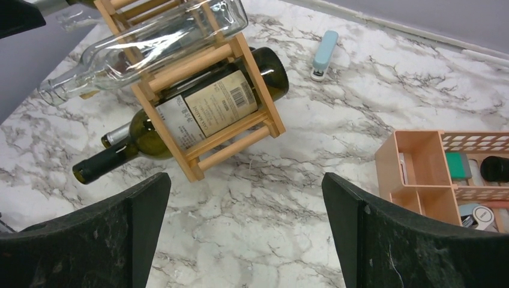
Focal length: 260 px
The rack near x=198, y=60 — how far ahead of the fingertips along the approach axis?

6.6 in

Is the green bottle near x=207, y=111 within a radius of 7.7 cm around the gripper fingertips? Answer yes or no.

No

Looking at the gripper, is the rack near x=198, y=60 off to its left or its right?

Left

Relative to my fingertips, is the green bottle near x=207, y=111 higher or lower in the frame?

Higher

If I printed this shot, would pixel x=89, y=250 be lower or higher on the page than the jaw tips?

Lower

